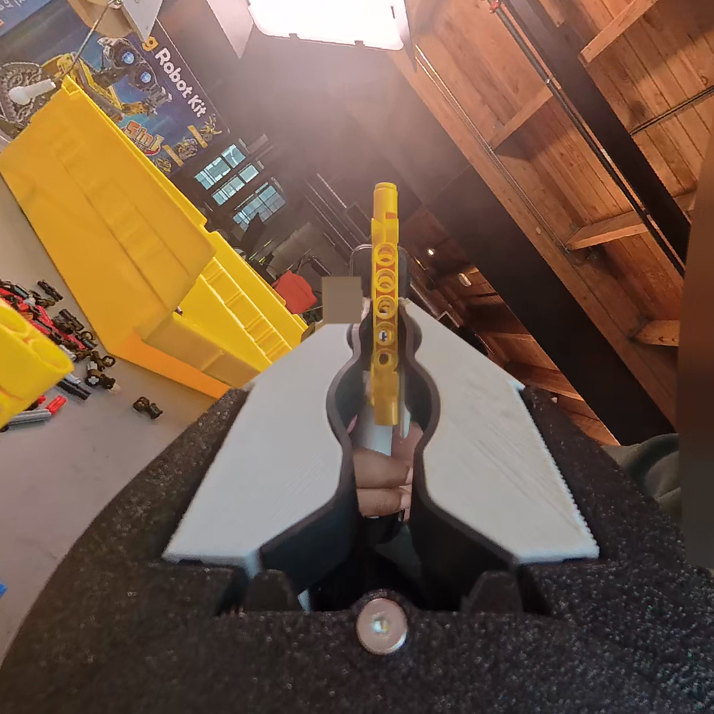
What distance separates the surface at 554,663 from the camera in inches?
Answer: 2 inches
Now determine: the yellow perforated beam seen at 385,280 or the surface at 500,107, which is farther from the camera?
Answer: The surface at 500,107
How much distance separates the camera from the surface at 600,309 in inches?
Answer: 164 inches
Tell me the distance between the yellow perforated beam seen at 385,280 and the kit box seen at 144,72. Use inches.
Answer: 24 inches
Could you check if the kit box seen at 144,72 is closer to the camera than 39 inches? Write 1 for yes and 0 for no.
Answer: 1
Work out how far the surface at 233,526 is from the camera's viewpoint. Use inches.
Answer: 3 inches
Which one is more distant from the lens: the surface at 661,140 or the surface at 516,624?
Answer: The surface at 661,140
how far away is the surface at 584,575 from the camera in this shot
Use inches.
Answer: 2 inches
